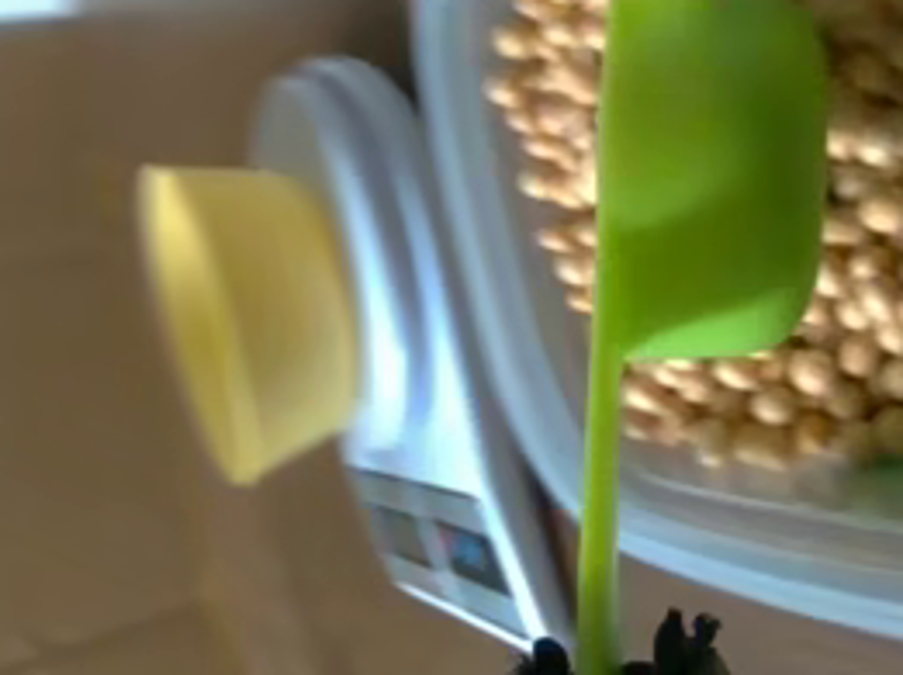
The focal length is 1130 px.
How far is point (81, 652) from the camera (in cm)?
110.1
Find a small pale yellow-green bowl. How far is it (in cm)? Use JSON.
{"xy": [233, 223], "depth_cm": 36.3}
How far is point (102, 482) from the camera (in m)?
1.112
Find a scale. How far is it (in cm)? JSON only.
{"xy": [434, 462], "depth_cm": 40.5}
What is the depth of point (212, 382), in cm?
45.0
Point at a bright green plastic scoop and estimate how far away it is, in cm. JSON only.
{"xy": [717, 77], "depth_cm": 12.0}
